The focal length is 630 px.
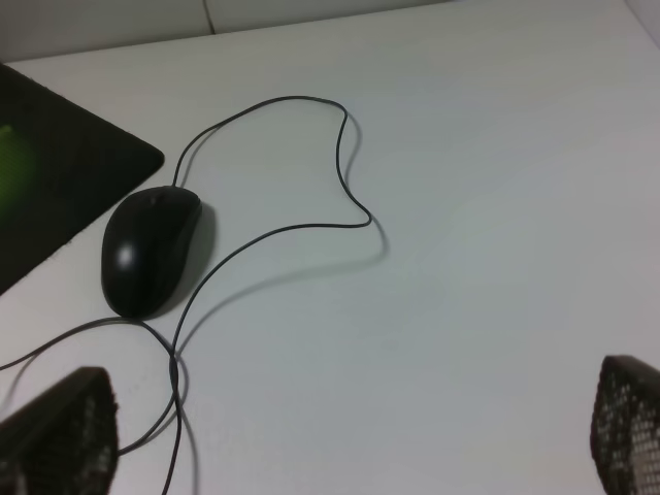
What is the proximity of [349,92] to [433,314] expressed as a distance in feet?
0.85

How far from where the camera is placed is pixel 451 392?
39.3 centimetres

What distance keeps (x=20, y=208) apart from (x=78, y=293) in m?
0.11

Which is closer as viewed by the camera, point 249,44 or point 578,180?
point 578,180

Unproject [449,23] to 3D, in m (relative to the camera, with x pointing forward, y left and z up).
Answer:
(0.657, -0.121, 0.234)

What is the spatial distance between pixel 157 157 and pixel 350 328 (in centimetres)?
24.3

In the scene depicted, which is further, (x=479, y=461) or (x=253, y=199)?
(x=253, y=199)

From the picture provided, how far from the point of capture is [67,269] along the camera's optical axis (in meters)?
0.48

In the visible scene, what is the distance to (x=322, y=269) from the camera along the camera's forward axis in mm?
462

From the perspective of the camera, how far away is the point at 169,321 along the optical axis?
442 mm

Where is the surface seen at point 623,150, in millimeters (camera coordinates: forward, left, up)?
(519, -238, 80)

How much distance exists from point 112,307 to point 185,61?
311 mm

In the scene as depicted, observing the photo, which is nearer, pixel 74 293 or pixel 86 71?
pixel 74 293

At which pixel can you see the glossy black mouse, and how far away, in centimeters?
(151, 248), 44.1 centimeters

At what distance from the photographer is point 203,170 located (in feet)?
1.77

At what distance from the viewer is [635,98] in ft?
1.84

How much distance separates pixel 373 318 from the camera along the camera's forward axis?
43.2 centimetres

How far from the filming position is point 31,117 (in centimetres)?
59.0
